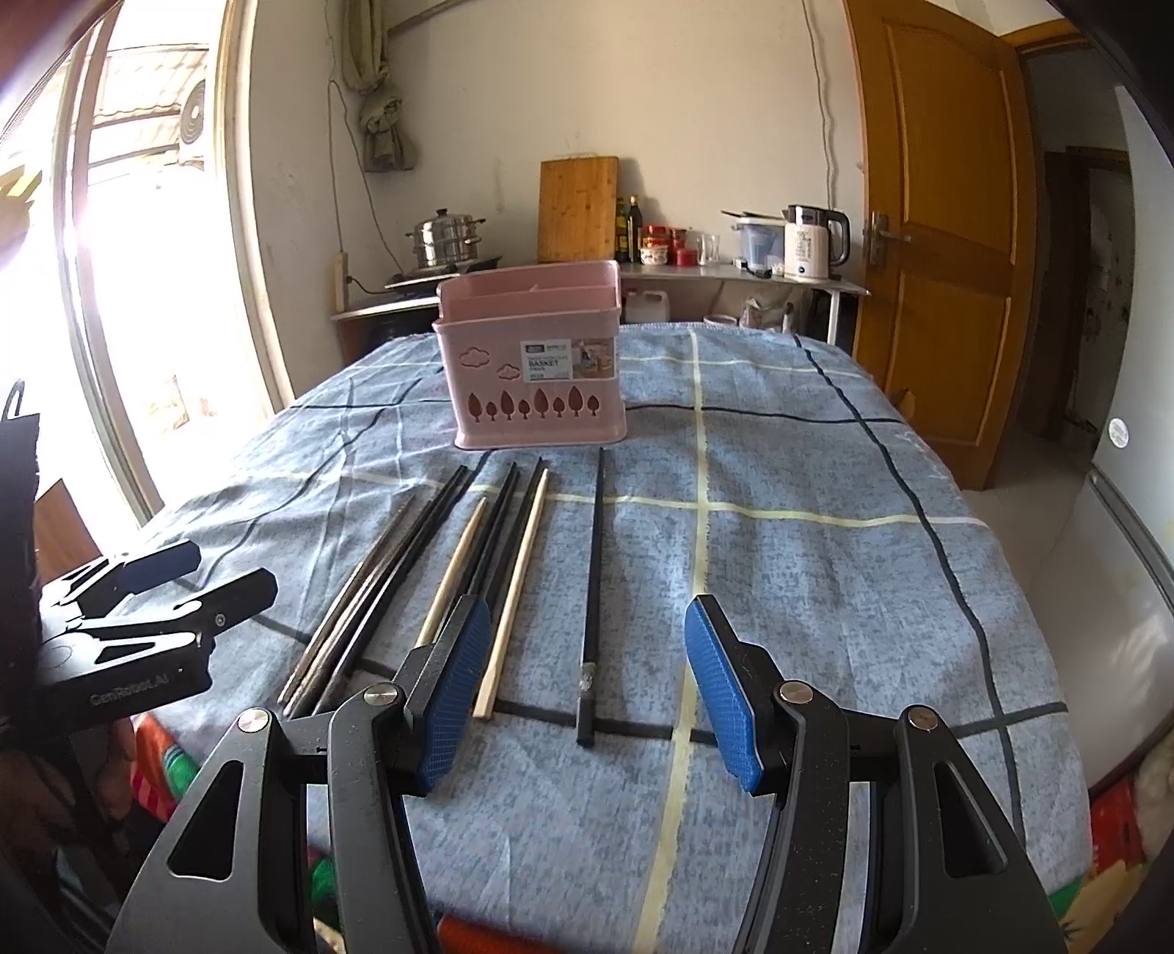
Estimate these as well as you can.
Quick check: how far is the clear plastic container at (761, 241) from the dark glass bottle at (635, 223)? Approximately 19.0 inches
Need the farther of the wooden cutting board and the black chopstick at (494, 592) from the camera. The wooden cutting board
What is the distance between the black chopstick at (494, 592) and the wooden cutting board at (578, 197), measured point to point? Approximately 66.1 inches
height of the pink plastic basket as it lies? Approximately 4.8 inches
